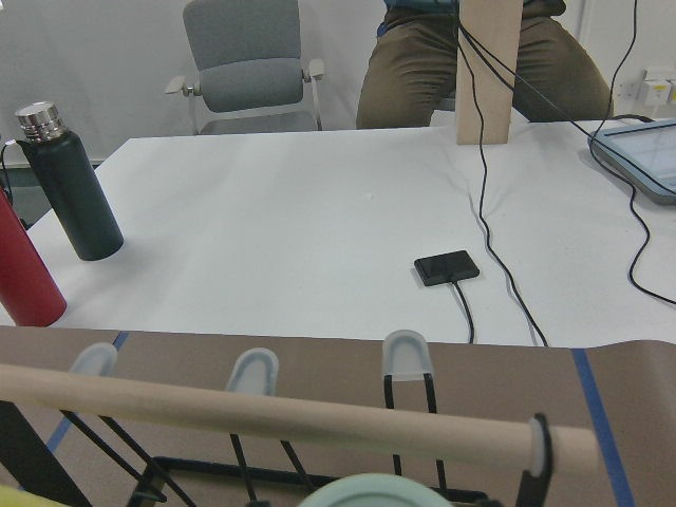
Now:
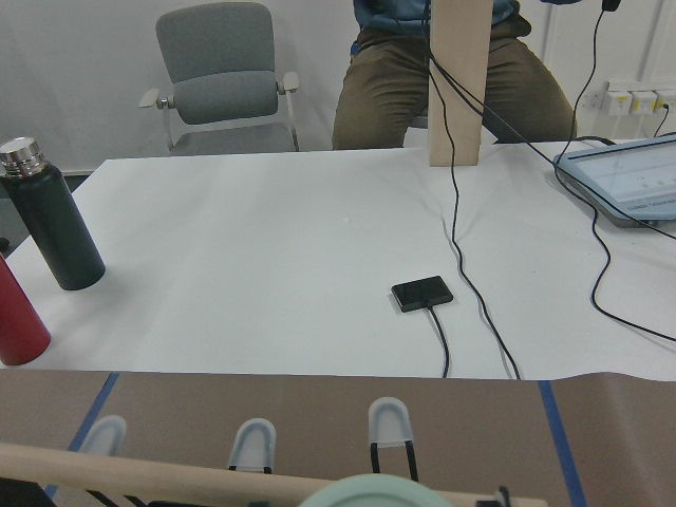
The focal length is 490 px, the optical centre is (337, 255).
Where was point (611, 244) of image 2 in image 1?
[650, 221]
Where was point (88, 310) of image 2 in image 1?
[104, 279]
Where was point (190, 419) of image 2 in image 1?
[199, 378]
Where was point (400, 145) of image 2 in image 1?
[427, 125]
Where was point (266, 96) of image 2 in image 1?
[291, 84]
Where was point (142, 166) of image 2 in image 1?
[164, 144]
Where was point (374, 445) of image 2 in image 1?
[388, 377]
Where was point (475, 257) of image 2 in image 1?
[504, 232]
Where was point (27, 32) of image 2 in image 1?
[59, 21]
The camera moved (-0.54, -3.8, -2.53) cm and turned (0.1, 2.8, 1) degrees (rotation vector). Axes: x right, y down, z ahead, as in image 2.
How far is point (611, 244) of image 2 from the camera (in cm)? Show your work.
Match in image 1: (650, 221)
Lens distortion: small
Corrected for the turn = (650, 221) rotated by (-0.1, -2.8, -1) degrees = (617, 218)
Disparity in y = 218 - 244 = -26 px
Pixels from centre = 218 - 255 = -37 px
Depth = (focal length * move down - pixels from centre * move ahead) / disparity = (490 * (-3.8) - (-37) * (-2.53)) / (-26) = (-1862 - 93.61) / (-26) = -1955.61 / (-26) = 75.2 cm
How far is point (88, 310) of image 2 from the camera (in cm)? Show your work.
Match in image 1: (104, 279)
Lens distortion: small
Corrected for the turn = (104, 279) rotated by (-0.1, -2.8, -1) degrees = (74, 285)
Disparity in y = 285 - 310 = -25 px
Pixels from centre = 285 - 255 = 30 px
Depth = (focal length * move down - pixels from centre * move ahead) / disparity = (490 * (-3.8) - 30 * (-2.53)) / (-25) = (-1862 - (-75.9)) / (-25) = -1786.1 / (-25) = 71.4 cm
